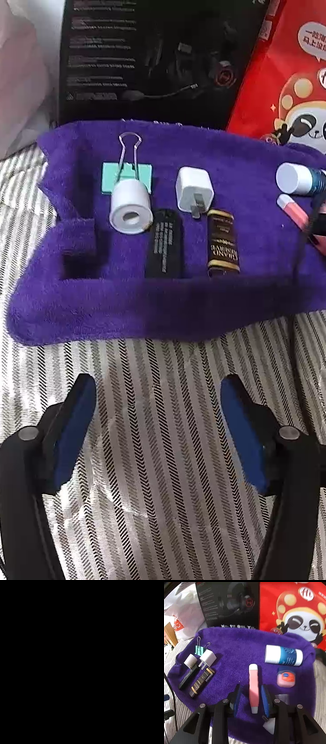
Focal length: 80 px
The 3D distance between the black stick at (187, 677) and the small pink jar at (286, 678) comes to 20.9 centimetres.
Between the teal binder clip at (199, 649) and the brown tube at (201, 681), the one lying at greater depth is the teal binder clip.
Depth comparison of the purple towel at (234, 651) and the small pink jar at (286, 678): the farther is the purple towel.
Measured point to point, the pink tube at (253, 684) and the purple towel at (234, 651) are 9.6 centimetres apart.
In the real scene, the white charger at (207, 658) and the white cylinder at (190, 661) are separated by 5.9 centimetres, point to point.
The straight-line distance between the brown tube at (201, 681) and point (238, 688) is 8.7 centimetres.
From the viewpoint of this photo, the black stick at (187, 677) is 14.2 centimetres away.
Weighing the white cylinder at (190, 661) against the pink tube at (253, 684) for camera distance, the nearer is the pink tube.
